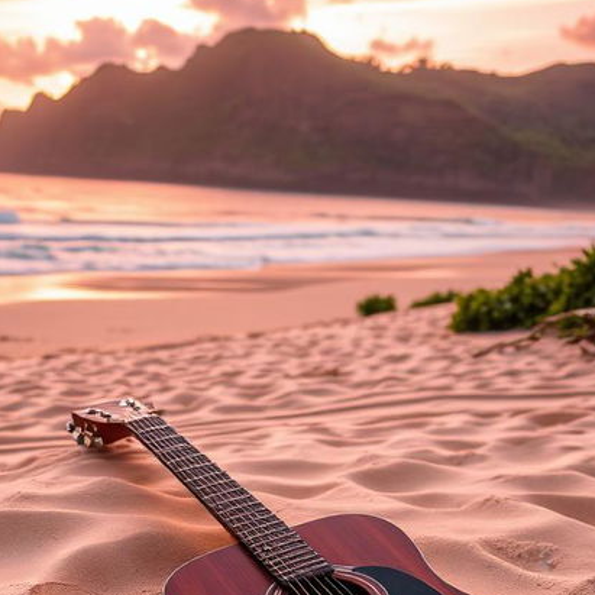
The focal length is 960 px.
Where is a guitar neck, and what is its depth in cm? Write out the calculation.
Pixel: (230, 503)
Edge pixels: (133, 419), (313, 575)
Apparent span = sqrt((313 - 133)^2 + (575 - 419)^2) = 238 px
Physical span: about 36.8 cm
Distance = focal length * physical span / apparent span = 960 * 36.8 / 238 = 148.4 cm
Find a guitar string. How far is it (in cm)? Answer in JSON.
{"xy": [294, 582], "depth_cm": 123.6}
